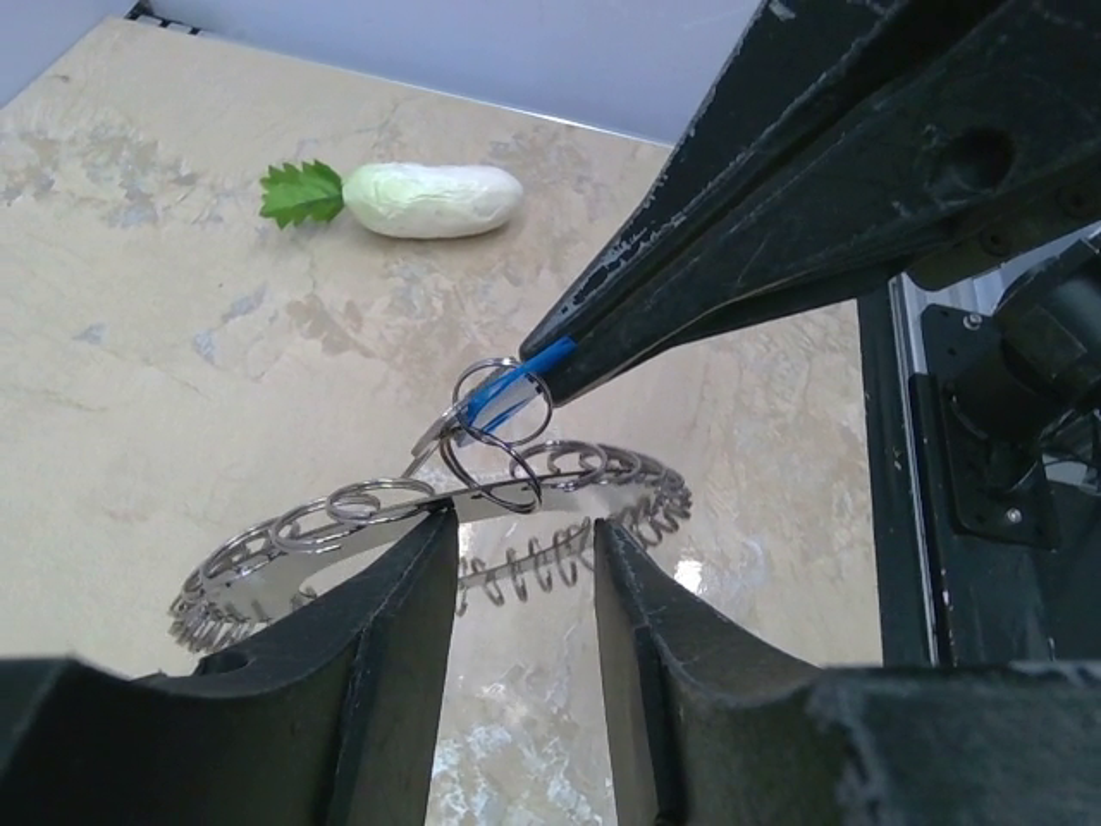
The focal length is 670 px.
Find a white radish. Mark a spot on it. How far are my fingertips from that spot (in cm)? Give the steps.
Where the fingertips would meet: pixel (524, 529), depth ≈ 14.8 cm
White radish: pixel (399, 198), depth ≈ 47.0 cm
Forward = object depth − fingertip depth = 47.0 − 14.8 = 32.2 cm
Right of the fingertips ≈ -10.5 cm
Down from the fingertips ≈ -17.9 cm
Total distance = √(forward² + right² + down²) = √(32.2² + (-10.5)² + (-17.9)²) = 38.3 cm
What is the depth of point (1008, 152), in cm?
7.9
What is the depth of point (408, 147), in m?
0.568
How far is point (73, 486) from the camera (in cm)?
37.5
